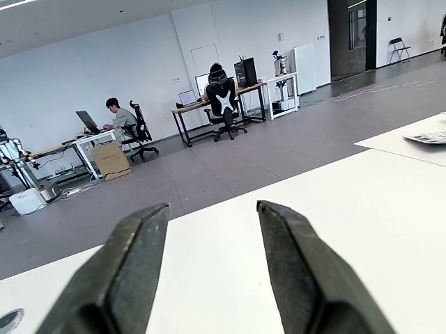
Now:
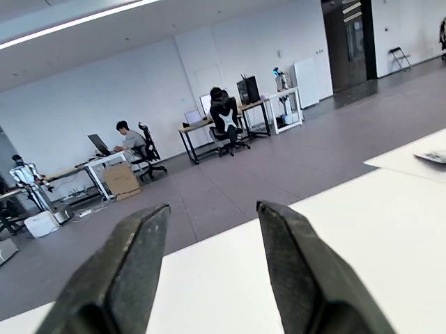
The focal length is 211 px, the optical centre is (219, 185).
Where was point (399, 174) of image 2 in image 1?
[388, 154]
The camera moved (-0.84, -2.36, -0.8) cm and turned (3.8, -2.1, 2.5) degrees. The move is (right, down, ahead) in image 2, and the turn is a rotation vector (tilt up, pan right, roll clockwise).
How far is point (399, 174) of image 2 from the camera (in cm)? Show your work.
Same point in image 1: (388, 154)
Lens distortion: small
With the camera's turn undone = (388, 154) rotated by (-3.8, 2.1, -2.5) degrees = (398, 160)
Disparity in y = 160 − 174 = -14 px
Pixels from centre = 160 − 185 = -25 px
Depth = (focal length × move down − pixels from centre × move ahead) ÷ disparity = (211 × (-2.36) − (-25) × (-0.8)) ÷ (-14) = (-497.96 − 20) ÷ (-14) = -517.96 ÷ (-14) = 37.0 cm
